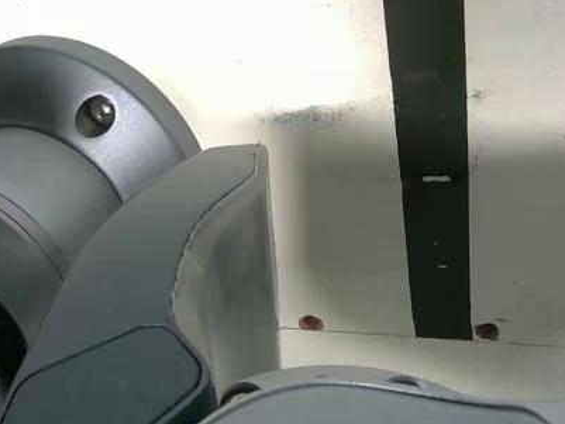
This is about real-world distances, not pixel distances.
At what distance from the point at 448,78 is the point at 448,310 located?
0.283 ft

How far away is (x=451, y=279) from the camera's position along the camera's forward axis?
0.190 meters

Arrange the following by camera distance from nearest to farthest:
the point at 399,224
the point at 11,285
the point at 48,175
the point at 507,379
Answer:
1. the point at 11,285
2. the point at 48,175
3. the point at 399,224
4. the point at 507,379

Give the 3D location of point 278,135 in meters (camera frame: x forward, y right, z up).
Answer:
(0.175, -0.001, 0.024)

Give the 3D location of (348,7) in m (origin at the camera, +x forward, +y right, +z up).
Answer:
(0.147, 0.018, 0.055)

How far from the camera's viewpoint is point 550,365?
20.0 cm

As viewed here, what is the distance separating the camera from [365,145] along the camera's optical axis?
16.9 centimetres

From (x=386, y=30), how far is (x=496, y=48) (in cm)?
2.9

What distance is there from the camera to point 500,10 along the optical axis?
139 mm

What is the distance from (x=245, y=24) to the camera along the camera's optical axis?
156 millimetres

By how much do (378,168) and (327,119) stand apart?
2.2 centimetres

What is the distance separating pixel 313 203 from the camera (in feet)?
0.610

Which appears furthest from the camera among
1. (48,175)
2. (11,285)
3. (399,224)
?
(399,224)

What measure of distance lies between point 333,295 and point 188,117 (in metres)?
0.084

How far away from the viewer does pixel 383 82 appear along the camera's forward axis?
15.6cm

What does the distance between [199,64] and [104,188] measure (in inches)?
1.90

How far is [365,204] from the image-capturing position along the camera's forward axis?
181 mm

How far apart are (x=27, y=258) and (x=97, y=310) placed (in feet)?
0.237

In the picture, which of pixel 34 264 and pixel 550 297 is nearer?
pixel 34 264

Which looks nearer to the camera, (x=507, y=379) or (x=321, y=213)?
(x=321, y=213)

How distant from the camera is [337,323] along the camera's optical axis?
0.215 m

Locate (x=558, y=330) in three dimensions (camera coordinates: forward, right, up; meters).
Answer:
(0.190, 0.094, -0.040)

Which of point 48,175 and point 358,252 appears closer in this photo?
point 48,175
